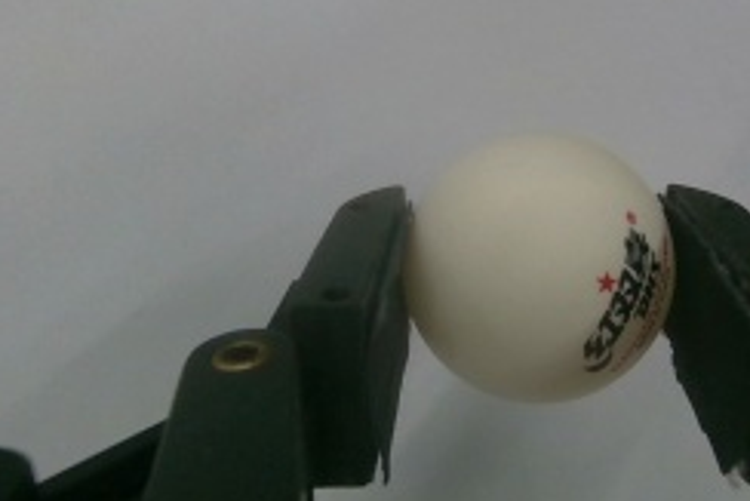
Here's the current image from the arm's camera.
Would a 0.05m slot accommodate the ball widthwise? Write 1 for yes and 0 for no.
1
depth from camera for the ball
0.071m.
